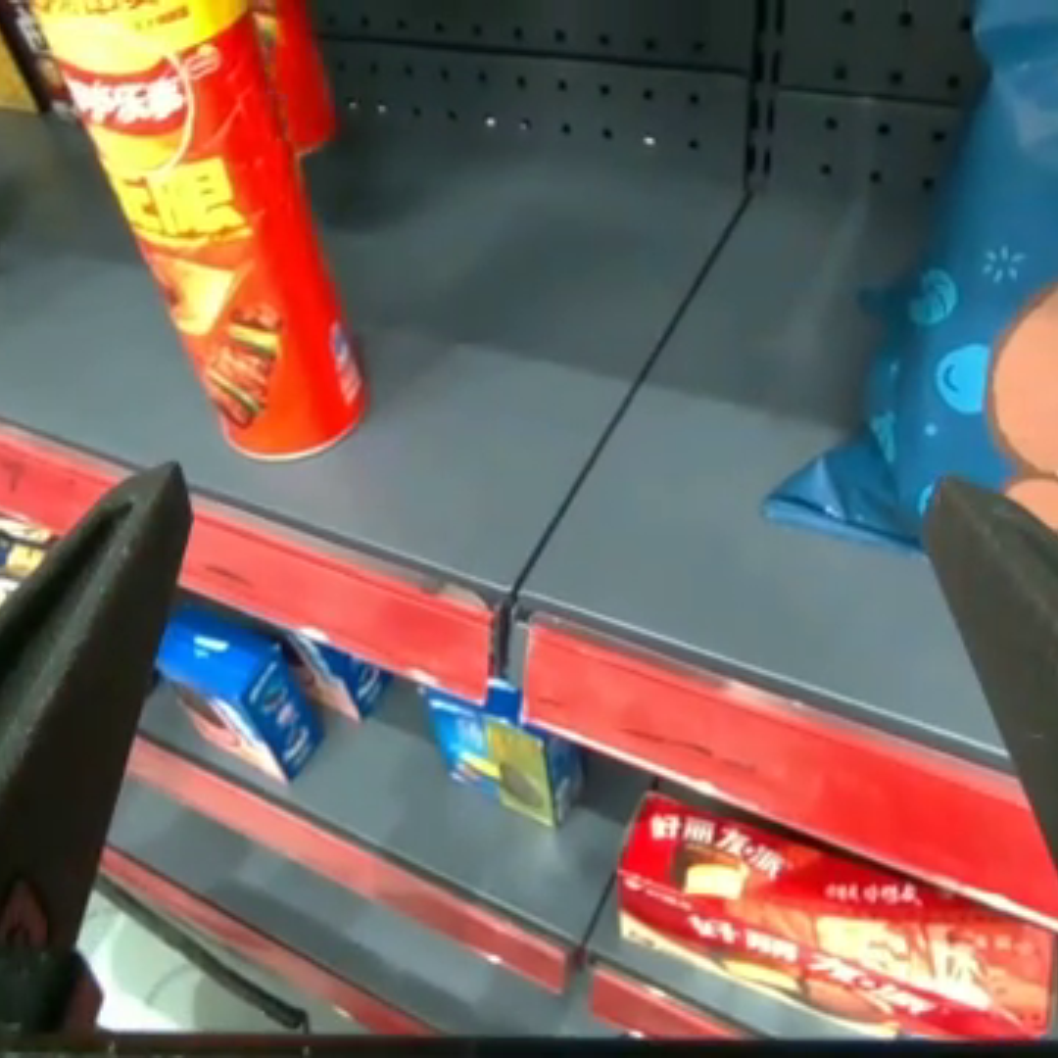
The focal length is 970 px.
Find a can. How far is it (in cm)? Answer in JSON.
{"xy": [157, 57], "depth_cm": 28.4}
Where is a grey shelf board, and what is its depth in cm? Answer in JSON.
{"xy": [515, 254], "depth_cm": 48.7}
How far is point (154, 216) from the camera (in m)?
0.325
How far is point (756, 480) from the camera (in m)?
0.370
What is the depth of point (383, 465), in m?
0.405
